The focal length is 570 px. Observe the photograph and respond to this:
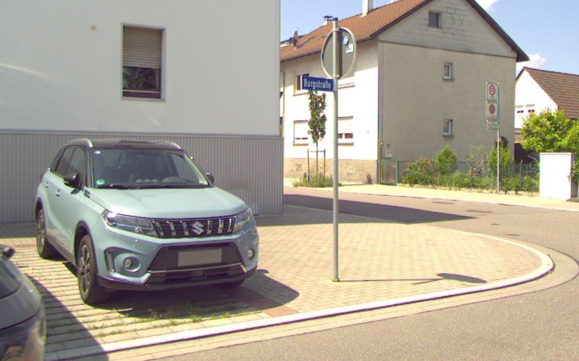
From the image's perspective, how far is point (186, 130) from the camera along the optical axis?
41.1ft

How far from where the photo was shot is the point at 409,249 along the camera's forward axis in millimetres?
9100

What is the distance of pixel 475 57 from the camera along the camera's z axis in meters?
32.2

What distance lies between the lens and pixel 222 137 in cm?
1294

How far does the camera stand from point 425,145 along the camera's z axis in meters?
30.6

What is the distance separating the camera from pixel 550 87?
152 feet

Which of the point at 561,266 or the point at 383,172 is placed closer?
the point at 561,266

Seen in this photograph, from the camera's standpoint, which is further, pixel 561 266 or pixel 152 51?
pixel 152 51

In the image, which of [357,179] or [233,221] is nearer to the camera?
[233,221]

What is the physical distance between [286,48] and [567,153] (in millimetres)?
20127

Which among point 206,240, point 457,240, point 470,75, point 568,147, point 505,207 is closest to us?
point 206,240

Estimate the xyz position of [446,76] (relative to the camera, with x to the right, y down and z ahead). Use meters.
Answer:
(8.51, -5.43, 31.20)

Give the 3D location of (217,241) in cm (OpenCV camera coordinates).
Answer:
(-72, 58, 565)

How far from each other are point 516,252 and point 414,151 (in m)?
21.3

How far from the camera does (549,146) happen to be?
21.3 metres

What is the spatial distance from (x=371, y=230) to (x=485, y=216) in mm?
4701

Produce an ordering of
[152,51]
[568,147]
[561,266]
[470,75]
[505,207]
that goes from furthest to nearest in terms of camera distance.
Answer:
[470,75] > [568,147] > [505,207] > [152,51] > [561,266]

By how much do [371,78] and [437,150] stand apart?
16.8 ft

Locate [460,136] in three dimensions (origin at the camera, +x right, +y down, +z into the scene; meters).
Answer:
(9.40, -2.35, 31.89)

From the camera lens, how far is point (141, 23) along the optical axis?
1184 cm

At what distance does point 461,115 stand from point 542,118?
10.2 metres

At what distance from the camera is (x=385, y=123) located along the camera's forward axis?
2906 cm

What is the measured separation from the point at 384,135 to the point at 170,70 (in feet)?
60.5
